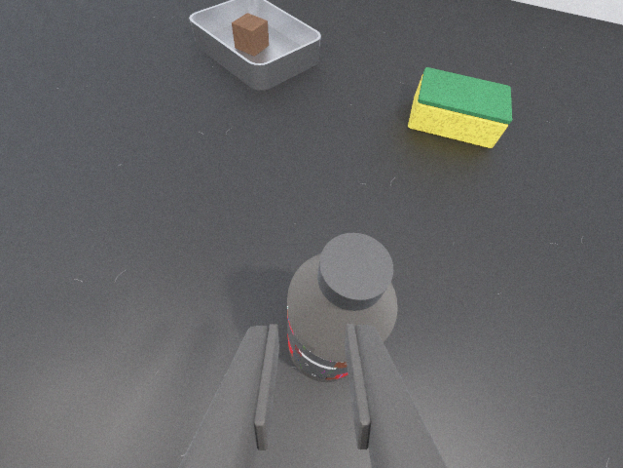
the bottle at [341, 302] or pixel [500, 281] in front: the bottle at [341, 302]
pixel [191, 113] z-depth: 14 in
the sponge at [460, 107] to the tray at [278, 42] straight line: 11 in
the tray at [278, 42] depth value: 18 in
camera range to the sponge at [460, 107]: 13 in
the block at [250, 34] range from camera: 16 in
